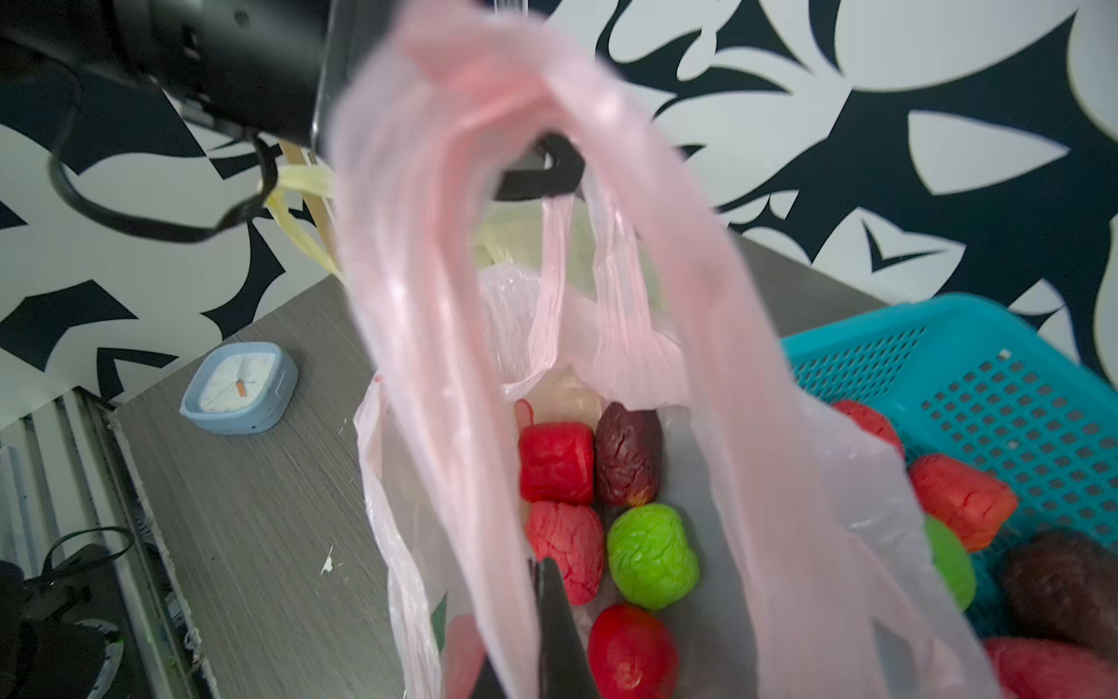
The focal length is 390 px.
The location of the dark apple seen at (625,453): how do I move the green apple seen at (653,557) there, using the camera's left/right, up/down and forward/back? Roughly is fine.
12mm left, 55mm up, 27mm forward
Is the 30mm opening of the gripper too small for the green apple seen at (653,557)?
yes
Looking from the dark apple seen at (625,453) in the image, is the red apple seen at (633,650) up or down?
down
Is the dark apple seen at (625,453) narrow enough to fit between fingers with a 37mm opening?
no
